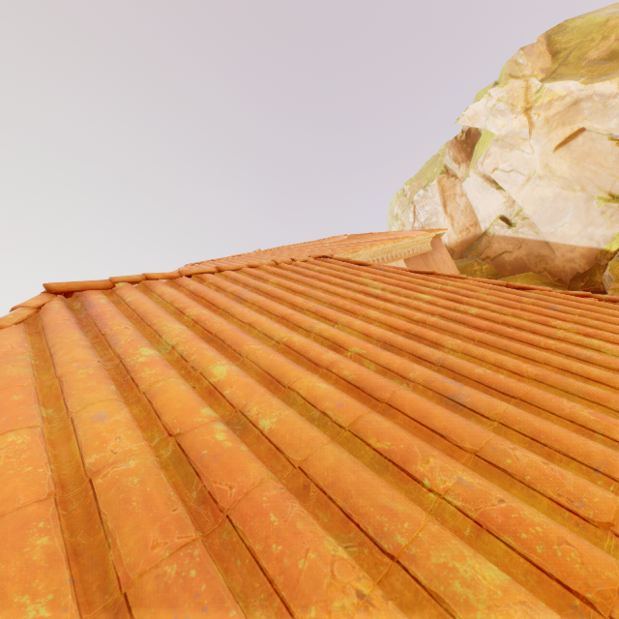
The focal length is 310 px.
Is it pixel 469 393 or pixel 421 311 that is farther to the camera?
pixel 421 311

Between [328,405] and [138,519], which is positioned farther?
[328,405]

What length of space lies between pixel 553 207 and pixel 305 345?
51.9 feet

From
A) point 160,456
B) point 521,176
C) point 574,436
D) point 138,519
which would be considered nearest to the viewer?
point 138,519

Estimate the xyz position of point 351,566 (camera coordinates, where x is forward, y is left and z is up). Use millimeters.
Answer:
(762, -104, -632)

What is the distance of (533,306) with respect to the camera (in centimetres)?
291

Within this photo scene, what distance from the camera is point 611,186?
433 inches

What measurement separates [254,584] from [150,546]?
0.90 ft

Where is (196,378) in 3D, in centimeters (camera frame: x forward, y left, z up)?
(155, 56, -35)

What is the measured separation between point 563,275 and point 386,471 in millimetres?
16178

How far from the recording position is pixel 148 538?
0.79m

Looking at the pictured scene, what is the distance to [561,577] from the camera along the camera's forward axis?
763mm

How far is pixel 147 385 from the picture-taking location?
1.41 metres

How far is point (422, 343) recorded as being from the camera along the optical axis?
2061 millimetres

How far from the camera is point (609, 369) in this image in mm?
1807

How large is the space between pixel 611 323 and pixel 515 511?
8.32ft

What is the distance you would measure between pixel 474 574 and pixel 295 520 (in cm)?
45

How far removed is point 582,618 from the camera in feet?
2.35

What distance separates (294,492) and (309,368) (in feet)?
2.49

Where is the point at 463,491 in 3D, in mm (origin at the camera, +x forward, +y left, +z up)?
(960, -478, -565)

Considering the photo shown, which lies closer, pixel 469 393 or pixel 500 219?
pixel 469 393

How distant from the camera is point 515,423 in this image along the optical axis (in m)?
1.29

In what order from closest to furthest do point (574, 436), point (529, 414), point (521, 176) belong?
point (574, 436), point (529, 414), point (521, 176)
